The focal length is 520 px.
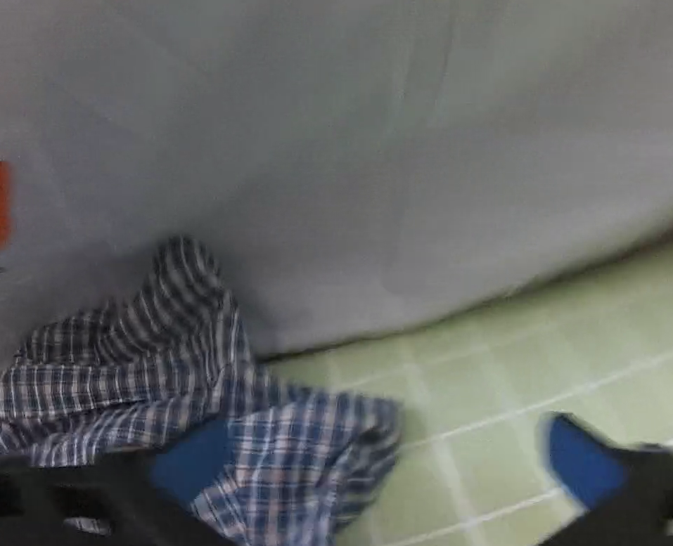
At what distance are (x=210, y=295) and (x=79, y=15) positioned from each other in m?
0.16

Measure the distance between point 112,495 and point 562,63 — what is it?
8.14 inches

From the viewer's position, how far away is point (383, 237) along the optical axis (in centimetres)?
24.7

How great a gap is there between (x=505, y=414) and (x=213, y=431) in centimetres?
16.1

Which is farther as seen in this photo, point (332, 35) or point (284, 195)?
point (284, 195)

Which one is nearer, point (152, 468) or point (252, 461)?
point (152, 468)

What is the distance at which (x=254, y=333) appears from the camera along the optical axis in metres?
0.27

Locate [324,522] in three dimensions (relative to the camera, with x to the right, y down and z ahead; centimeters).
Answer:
(-0.6, 9.7, 18.9)

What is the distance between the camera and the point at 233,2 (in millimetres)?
147

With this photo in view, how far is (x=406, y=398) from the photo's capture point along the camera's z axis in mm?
255

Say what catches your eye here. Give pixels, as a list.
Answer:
- plaid garment (213, 405)

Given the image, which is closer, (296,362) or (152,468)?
(152,468)

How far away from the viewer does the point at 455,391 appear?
0.829 feet

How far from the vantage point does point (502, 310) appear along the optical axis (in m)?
0.29

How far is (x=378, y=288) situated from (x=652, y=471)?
0.20 metres

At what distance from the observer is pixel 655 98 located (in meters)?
0.20

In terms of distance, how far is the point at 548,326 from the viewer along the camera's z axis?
0.27 metres

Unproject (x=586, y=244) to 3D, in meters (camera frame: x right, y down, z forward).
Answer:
(0.134, -0.016, 0.261)
